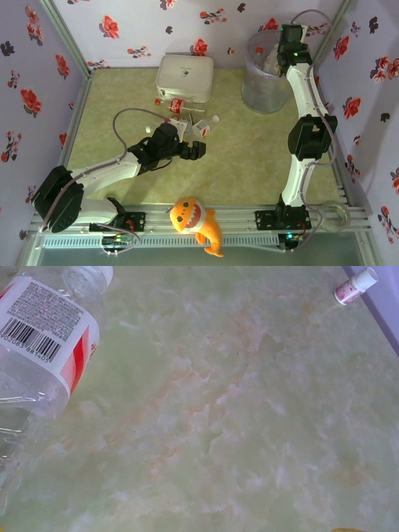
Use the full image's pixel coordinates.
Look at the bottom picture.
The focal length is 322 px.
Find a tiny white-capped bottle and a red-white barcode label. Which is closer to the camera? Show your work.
Tiny white-capped bottle: pixel (354, 286), depth ≈ 45.7 cm
Red-white barcode label: pixel (38, 324), depth ≈ 16.9 cm
Comparison: 16.9 < 45.7
Closer to the camera: red-white barcode label
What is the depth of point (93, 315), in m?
0.193
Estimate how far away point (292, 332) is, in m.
0.391
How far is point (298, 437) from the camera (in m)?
0.328
